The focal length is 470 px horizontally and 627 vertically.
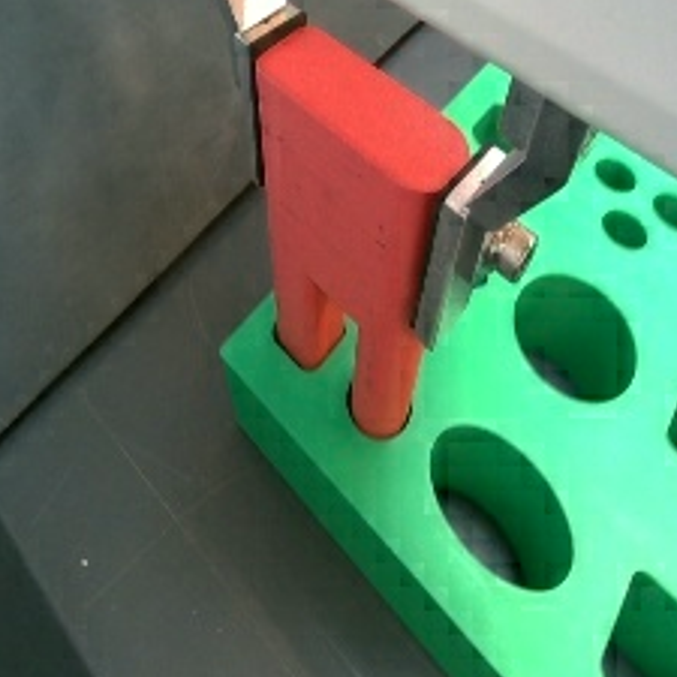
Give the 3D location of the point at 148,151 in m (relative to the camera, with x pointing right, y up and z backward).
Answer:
(-0.111, 0.082, -0.268)

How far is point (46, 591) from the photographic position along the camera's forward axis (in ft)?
0.67

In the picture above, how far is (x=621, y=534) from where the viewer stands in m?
0.17

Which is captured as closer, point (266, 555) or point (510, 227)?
point (510, 227)

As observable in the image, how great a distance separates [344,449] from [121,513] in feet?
0.37

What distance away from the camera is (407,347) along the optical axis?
151mm

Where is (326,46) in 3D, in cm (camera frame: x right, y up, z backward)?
(-0.3, 6.3, -13.3)

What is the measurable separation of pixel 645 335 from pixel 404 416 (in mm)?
114

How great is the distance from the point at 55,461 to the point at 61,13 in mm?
175

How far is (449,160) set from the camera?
0.11 meters

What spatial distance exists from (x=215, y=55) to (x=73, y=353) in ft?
0.53

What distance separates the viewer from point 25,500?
0.22 m

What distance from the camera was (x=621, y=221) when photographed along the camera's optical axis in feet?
0.81

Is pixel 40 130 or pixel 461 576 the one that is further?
pixel 40 130

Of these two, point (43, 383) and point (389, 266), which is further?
point (43, 383)

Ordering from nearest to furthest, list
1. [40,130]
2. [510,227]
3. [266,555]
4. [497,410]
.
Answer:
[510,227], [497,410], [266,555], [40,130]

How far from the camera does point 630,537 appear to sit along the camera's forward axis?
171 millimetres

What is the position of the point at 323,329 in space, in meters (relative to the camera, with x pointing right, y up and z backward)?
(-0.006, 0.003, -0.189)

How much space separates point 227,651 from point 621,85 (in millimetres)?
198

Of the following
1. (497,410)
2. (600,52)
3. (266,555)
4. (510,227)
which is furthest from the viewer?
(266,555)

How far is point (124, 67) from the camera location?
0.845ft

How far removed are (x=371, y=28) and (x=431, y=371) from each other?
0.26 metres

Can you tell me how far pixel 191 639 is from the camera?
7.72 inches
